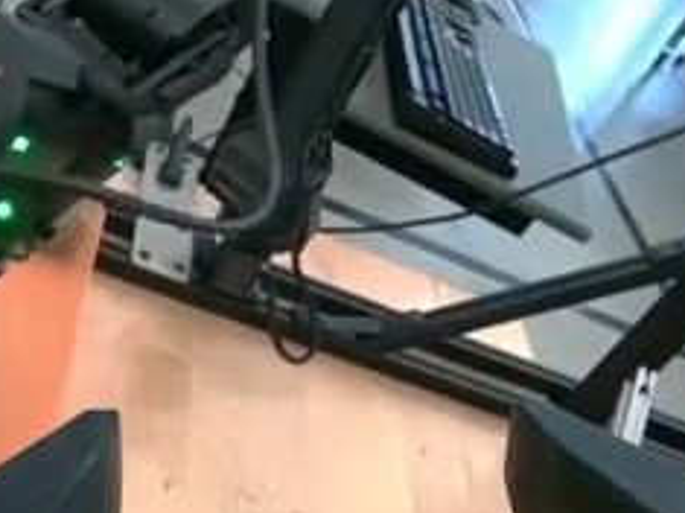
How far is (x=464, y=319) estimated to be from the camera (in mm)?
819

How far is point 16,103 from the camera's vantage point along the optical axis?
39.0 cm

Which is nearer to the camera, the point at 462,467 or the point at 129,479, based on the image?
the point at 129,479

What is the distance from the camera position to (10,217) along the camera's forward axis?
45.4 centimetres

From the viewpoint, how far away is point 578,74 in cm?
468.9

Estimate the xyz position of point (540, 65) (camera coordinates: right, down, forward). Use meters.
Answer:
(0.292, -0.287, 1.474)

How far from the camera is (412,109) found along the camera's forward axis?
3.524 feet

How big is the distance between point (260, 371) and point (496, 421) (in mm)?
243

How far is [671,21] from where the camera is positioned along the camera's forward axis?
215.34 inches

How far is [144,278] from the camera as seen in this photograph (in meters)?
0.752

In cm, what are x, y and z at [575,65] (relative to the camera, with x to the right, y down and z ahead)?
(109.7, -91.4, 471.0)

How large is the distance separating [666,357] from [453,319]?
0.185 metres

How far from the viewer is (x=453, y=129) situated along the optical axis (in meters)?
1.075

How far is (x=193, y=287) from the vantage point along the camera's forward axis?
2.506 ft

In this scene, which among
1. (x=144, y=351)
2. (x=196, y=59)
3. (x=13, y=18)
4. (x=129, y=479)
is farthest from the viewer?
(x=144, y=351)

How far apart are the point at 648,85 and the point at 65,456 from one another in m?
5.204

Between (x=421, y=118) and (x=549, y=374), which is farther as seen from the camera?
(x=421, y=118)

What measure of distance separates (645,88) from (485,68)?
396.0cm

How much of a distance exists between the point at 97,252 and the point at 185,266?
0.074 metres

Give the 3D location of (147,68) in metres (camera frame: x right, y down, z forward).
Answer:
(-0.093, -0.088, 0.438)

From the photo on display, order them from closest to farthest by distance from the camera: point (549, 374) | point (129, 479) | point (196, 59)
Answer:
point (196, 59) → point (129, 479) → point (549, 374)

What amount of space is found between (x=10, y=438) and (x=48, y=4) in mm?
278

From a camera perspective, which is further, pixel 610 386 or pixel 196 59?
pixel 610 386
